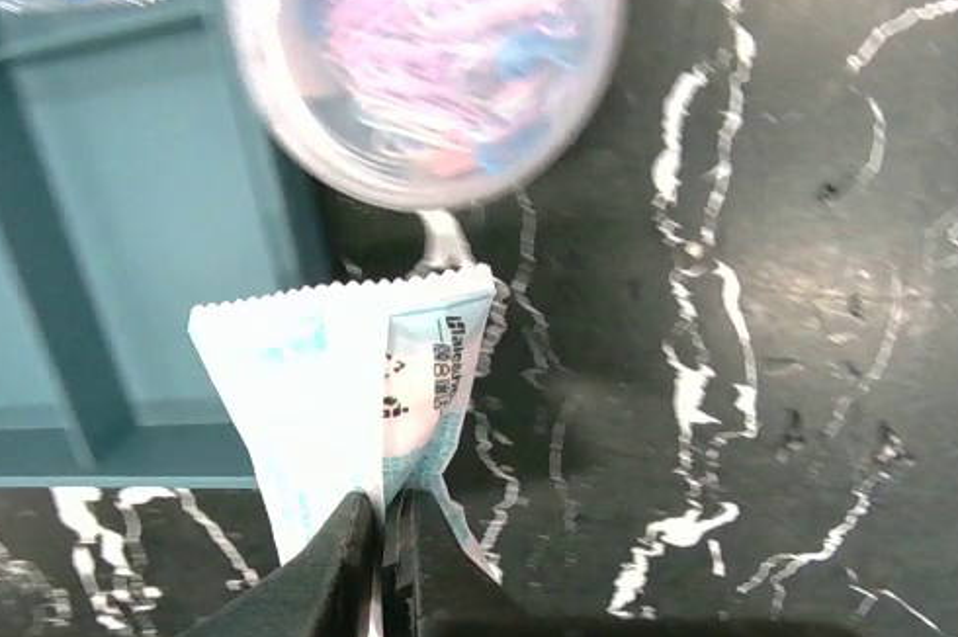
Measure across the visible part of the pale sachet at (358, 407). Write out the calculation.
Real size ≈ 4.4 cm
Opposite edges: (337, 284), (376, 513)
Size in pixels = sqrt((376 - 337)^2 + (513 - 284)^2) = 232 px
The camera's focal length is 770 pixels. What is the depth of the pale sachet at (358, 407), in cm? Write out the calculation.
Distance from the camera = focal length * real size / size in pixels = 770 * 4.4 / 232 = 14.6 cm
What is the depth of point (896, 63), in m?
0.144
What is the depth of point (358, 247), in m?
0.189
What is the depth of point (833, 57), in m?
0.146
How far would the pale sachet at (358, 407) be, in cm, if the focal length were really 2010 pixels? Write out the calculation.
Distance from the camera = focal length * real size / size in pixels = 2010 * 4.4 / 232 = 38.1 cm
